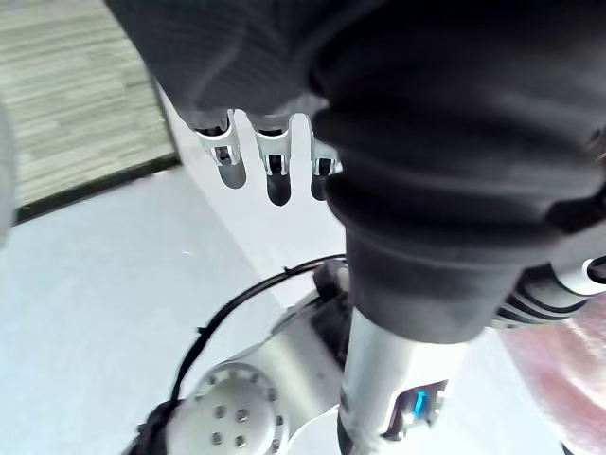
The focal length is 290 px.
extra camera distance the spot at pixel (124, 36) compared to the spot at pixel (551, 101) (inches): 25
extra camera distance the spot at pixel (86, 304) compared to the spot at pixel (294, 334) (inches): 21
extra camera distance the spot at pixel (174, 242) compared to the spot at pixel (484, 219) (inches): 30
